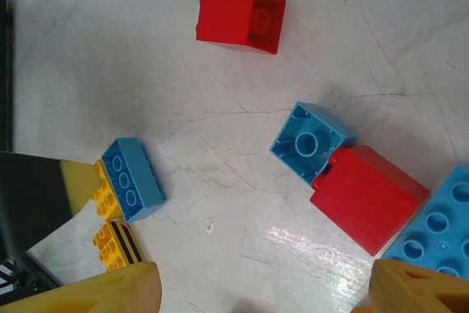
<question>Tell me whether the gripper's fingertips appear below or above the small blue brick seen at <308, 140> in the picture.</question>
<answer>Below</answer>
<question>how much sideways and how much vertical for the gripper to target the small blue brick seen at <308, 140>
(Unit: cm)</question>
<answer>2.4 cm right, then 0.5 cm up</answer>
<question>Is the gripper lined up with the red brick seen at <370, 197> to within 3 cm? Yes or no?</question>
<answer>No</answer>
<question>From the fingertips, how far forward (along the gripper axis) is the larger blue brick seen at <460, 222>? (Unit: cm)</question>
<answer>3.8 cm</answer>
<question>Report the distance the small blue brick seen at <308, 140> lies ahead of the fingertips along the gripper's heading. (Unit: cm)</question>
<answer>8.9 cm</answer>
